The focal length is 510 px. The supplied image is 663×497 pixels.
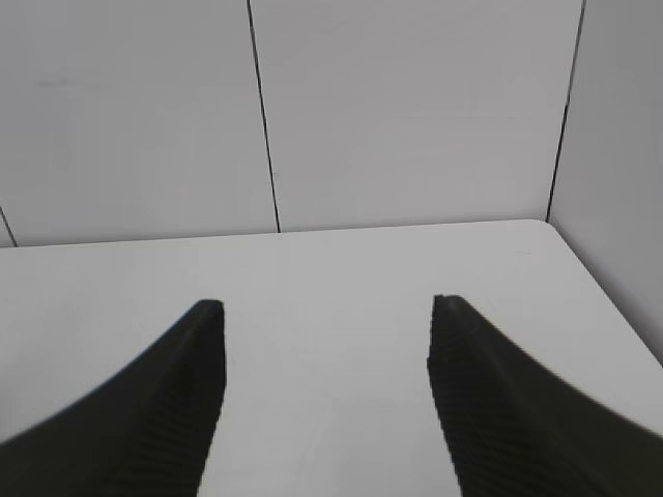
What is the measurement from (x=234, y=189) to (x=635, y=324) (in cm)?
50.5

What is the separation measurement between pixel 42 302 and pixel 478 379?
0.645 meters

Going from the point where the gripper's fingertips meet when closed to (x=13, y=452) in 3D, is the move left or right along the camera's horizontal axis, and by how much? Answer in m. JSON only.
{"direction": "left", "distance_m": 0.039}

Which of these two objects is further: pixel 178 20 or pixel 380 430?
pixel 178 20

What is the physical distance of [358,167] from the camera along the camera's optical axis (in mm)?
681

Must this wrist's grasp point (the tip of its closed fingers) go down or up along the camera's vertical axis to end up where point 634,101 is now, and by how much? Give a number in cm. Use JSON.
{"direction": "up", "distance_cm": 15.0}

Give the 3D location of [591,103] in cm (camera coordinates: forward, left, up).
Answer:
(58.3, -29.2, 14.4)

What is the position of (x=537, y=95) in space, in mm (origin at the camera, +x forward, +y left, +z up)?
(628, -249, 164)

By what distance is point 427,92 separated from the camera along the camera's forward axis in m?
0.627

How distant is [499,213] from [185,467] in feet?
2.228

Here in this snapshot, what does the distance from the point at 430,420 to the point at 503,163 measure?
14.75 inches

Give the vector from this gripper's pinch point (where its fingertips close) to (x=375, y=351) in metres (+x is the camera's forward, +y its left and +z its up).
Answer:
(0.390, -0.043, -0.097)

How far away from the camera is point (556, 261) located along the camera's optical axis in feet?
2.057

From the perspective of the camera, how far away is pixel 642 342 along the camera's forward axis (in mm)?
521

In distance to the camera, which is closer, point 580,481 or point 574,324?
point 580,481

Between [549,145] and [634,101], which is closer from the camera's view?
[634,101]

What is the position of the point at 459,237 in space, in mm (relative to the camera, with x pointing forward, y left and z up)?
(686, -169, -11)

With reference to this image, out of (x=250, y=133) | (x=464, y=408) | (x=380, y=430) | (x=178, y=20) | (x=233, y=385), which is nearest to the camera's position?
(x=464, y=408)

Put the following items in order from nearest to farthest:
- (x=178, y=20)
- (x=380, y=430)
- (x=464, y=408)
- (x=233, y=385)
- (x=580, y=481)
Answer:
(x=580, y=481)
(x=464, y=408)
(x=380, y=430)
(x=233, y=385)
(x=178, y=20)

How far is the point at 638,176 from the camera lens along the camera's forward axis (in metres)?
0.507

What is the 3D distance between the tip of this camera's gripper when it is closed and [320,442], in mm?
340

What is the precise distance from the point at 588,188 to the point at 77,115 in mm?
632

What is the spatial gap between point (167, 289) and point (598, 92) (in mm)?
545

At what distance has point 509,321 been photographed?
0.539 meters

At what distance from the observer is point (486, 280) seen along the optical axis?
23.72 inches

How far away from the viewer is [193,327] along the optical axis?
0.330ft

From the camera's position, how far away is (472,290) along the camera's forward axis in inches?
23.09
